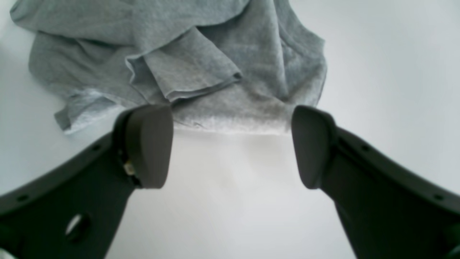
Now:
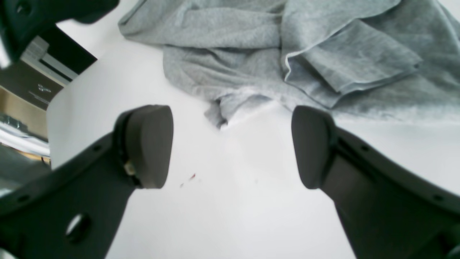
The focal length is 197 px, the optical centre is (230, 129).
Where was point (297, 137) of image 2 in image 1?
on the gripper
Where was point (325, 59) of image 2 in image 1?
[161, 64]
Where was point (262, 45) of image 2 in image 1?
[121, 42]
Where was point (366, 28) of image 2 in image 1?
[199, 36]
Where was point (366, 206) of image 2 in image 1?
on the gripper
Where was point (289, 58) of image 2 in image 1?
[130, 60]
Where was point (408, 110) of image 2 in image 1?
[209, 120]
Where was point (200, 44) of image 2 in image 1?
[66, 34]
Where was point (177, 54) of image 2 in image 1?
[46, 43]
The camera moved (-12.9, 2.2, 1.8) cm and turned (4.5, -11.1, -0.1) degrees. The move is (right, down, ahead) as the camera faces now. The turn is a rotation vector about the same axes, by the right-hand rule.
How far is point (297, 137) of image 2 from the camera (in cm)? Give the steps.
In image 1: it moves with the camera, so can't triangulate
Estimated depth ≈ 9.7 cm
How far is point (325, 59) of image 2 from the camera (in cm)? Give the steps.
In image 1: (161, 64)
Lens distortion: small
Corrected for the turn = (161, 64) rotated by (-4.5, 11.1, 0.1) degrees = (203, 83)
Parallax in x = 203 - 325 = -122 px
Pixels from centre = 203 - 230 = -27 px
Depth = (focal length × move right - pixels from centre × move ahead) / parallax = (197 × (-12.9) - (-27) × 1.8) / (-122) = (-2541.3 - (-48.6)) / (-122) = -2492.7 / (-122) = 20.4 cm
